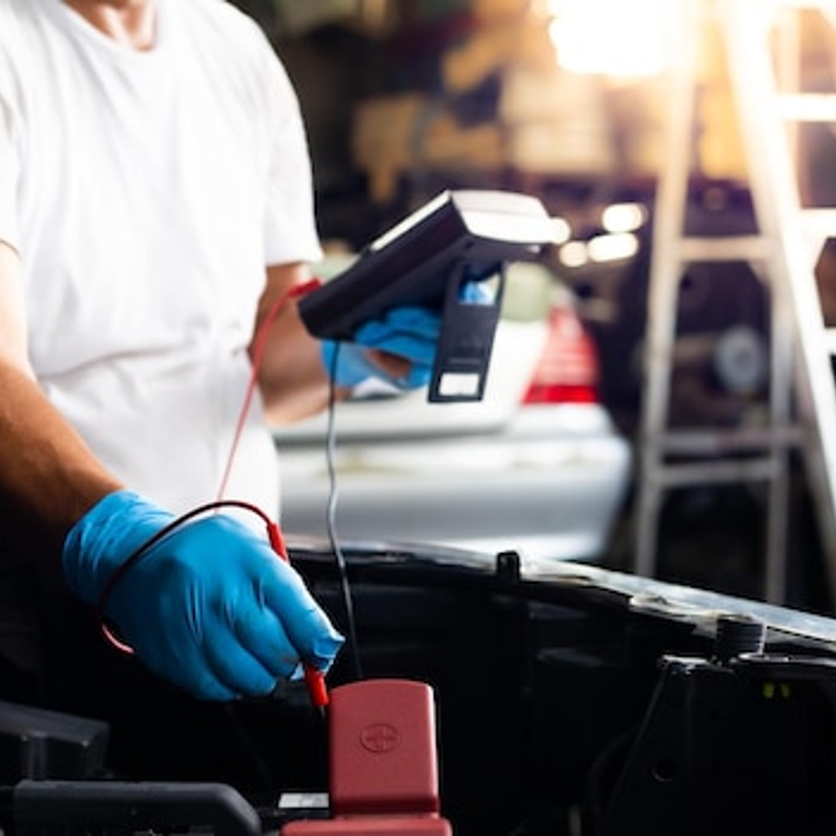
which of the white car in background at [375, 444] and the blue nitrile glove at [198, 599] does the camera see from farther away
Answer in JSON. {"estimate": "white car in background"}
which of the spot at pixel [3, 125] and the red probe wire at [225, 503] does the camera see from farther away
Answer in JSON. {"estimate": "spot at pixel [3, 125]"}
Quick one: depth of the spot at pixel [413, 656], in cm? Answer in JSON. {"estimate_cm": 211.7}
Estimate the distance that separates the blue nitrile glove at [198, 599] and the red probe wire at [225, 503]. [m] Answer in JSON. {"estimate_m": 0.073}
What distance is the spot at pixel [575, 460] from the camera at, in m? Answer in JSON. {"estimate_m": 4.307}
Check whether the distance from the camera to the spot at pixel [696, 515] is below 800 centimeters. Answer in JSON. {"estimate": true}
